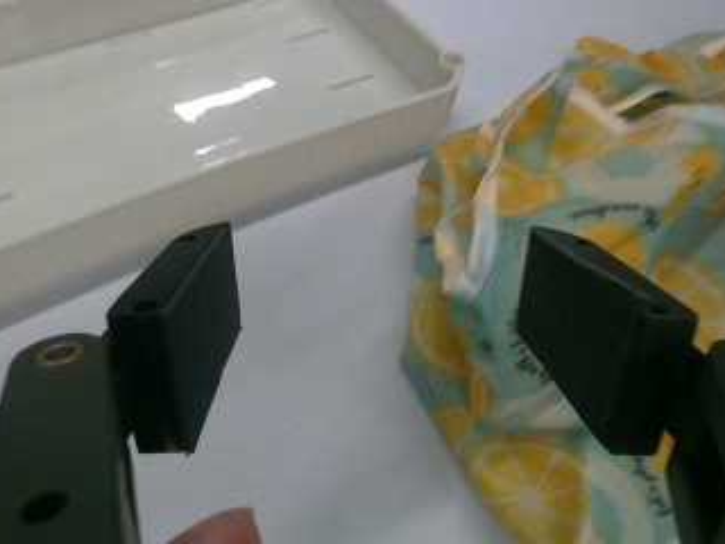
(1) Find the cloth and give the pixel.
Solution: column 640, row 216
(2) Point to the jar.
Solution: I can't find the jar in this picture.
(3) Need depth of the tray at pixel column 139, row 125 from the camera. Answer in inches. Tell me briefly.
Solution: It's about 11.8 inches away.
